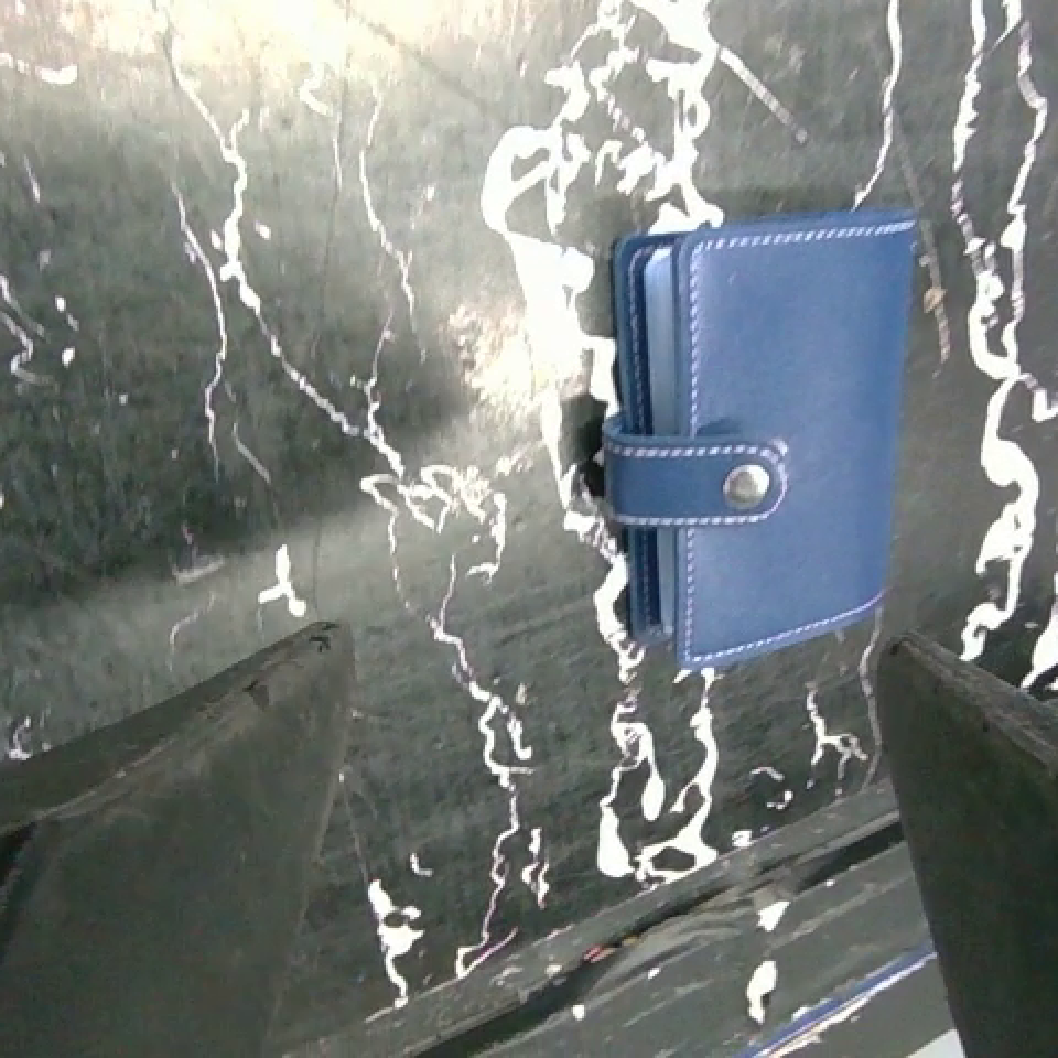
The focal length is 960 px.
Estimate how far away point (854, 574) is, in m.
0.251
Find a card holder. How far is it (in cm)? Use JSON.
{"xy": [763, 303], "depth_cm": 20.7}
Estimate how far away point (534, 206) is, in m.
0.200
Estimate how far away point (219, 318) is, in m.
0.179
